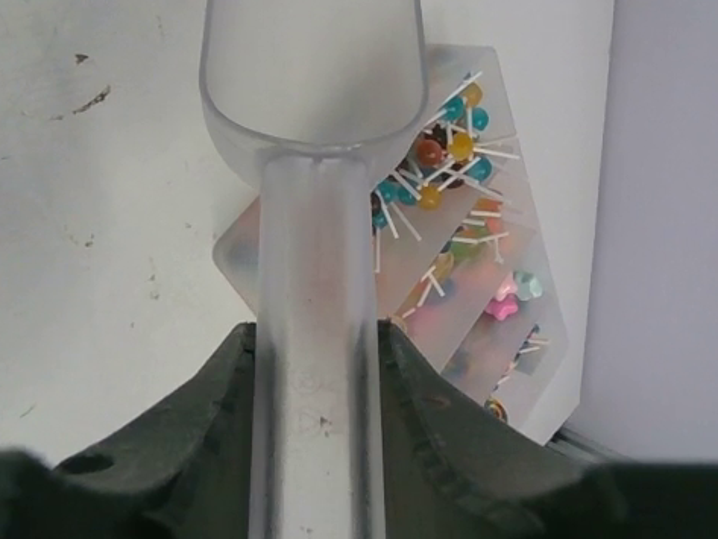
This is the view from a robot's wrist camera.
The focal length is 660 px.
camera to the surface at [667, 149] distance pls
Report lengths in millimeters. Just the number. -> 583
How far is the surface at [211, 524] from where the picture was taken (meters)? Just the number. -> 0.069
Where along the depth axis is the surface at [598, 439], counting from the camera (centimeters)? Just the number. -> 77.6
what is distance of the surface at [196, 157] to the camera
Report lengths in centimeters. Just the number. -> 28.4
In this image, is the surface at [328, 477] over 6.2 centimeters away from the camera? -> yes
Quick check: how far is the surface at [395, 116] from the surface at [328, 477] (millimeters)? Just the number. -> 94
